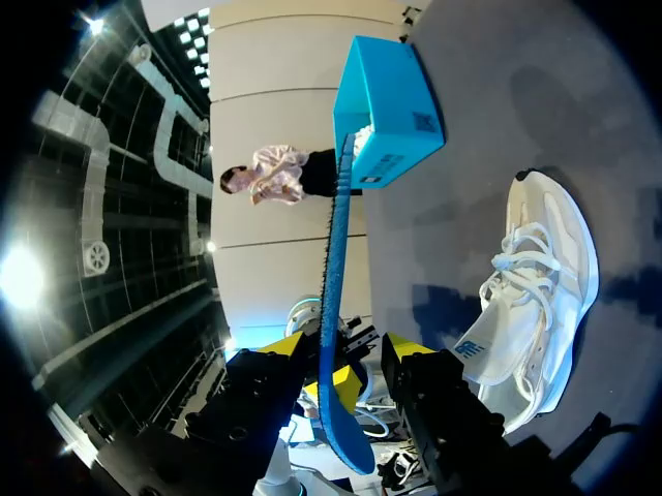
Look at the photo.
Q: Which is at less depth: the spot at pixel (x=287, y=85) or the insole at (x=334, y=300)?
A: The insole at (x=334, y=300) is nearer.
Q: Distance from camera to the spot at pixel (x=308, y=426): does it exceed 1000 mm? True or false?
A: true
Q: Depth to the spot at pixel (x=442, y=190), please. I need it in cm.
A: The spot at pixel (x=442, y=190) sits about 37.7 cm away.
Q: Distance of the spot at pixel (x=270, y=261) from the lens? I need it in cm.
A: About 183.6 cm from the camera.
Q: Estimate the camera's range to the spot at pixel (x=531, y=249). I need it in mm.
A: 140 mm or so.
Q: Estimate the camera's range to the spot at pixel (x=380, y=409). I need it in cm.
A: It's roughly 185.5 cm from the lens.
